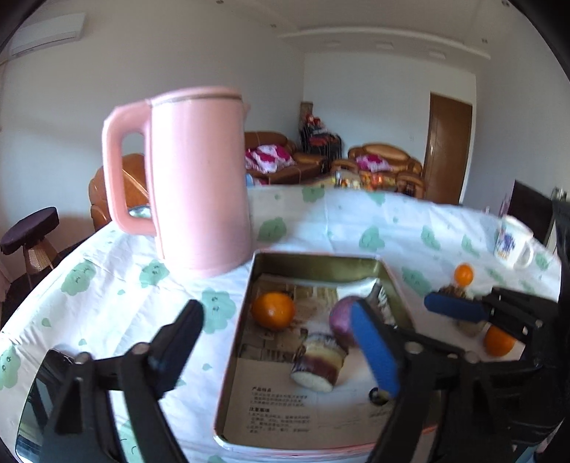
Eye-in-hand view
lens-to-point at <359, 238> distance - 15 inches.
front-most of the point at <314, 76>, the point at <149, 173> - The point at <149, 173>.
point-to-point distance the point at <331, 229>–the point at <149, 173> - 12 inches.
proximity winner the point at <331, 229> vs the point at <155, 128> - The point at <155, 128>.
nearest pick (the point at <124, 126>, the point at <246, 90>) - The point at <124, 126>.
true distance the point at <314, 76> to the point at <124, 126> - 195 inches.
